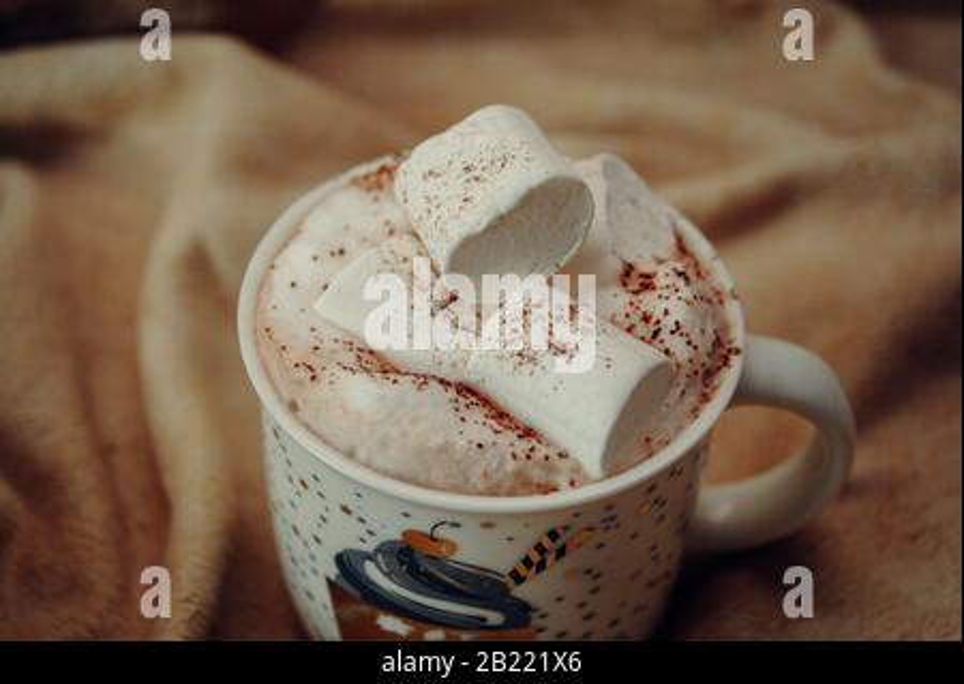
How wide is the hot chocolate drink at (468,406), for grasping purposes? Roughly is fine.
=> 82 mm.
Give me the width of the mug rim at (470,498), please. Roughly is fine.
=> 83 mm.
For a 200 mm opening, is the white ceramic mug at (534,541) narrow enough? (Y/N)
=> Y.
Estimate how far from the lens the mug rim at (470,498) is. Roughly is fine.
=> 316 mm.
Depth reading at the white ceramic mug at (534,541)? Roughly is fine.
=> 327 mm.
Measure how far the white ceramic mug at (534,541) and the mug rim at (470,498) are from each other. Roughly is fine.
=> 18 mm.
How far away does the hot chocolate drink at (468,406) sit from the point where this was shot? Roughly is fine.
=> 324 mm.
